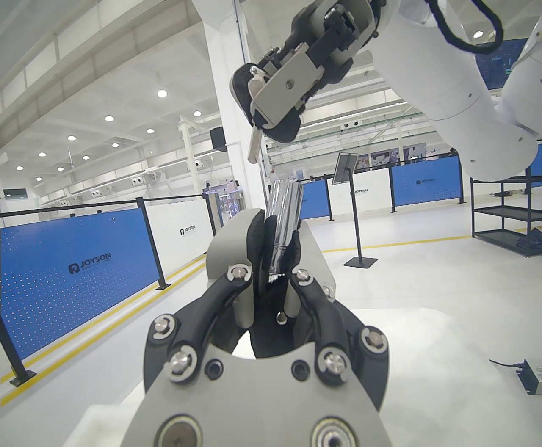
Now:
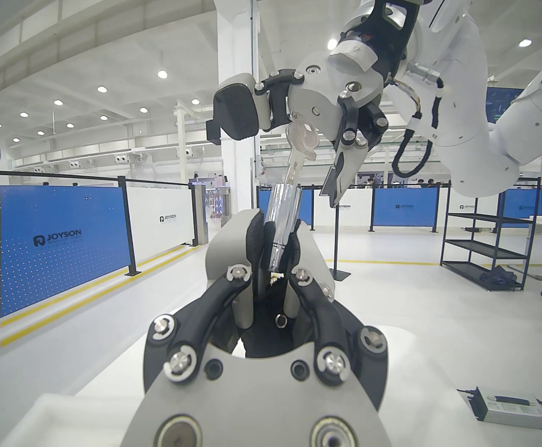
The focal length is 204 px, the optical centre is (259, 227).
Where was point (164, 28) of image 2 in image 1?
[156, 48]
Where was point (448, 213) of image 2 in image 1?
[472, 181]
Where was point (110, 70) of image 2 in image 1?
[113, 99]
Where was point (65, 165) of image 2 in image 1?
[88, 195]
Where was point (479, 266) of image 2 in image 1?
[514, 232]
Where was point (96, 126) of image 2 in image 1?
[110, 154]
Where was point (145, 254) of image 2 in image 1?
[171, 267]
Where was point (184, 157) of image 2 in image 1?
[194, 169]
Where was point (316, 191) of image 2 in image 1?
[329, 180]
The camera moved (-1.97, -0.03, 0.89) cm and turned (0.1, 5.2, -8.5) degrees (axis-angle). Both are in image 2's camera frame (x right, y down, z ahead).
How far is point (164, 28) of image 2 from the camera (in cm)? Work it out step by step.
Match in image 1: (156, 48)
Lens distortion: too large to triangulate
Depth by eye: about 433.8 cm
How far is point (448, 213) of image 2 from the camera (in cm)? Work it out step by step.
Match in image 1: (472, 181)
Lens distortion: too large to triangulate
Depth by eye: about 245.1 cm
